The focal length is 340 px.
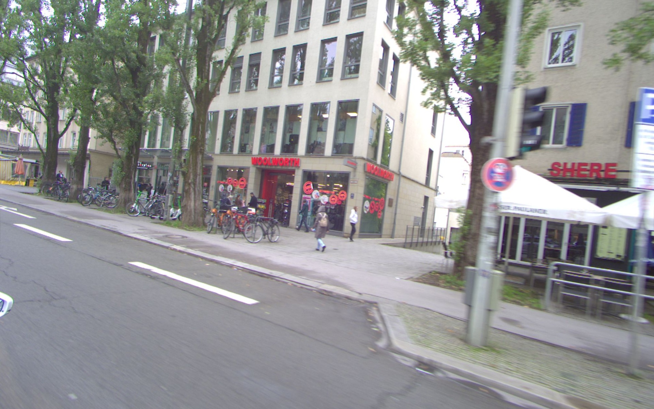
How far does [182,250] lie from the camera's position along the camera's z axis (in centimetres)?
940

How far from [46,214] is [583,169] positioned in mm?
20882

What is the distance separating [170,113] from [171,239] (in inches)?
250

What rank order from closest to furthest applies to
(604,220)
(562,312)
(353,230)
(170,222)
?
(562,312) → (604,220) → (170,222) → (353,230)

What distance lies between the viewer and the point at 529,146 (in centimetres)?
406

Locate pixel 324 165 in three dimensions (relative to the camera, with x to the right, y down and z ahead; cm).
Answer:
(-22, -262, 1917)

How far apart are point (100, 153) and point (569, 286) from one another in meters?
41.5

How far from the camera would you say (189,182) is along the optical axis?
14.5 metres

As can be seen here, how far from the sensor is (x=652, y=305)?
8716 mm

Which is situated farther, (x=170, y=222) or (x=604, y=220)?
(x=170, y=222)

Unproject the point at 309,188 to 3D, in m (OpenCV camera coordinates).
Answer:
(-1.11, -1.40, 19.72)

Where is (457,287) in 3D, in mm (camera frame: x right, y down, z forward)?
(3104, 1703, 8091)

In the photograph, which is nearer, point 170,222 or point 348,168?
point 170,222

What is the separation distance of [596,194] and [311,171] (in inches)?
533

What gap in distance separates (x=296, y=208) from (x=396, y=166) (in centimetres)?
726

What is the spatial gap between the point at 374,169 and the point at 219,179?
11.8 meters

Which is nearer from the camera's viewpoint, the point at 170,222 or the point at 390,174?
the point at 170,222

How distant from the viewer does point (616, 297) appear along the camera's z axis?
7675 millimetres

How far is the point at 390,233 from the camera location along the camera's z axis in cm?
2239

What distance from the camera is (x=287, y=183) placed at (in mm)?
25144

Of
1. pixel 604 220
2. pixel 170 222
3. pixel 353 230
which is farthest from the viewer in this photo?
pixel 353 230

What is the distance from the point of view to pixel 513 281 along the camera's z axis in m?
9.97

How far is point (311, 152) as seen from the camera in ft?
65.5
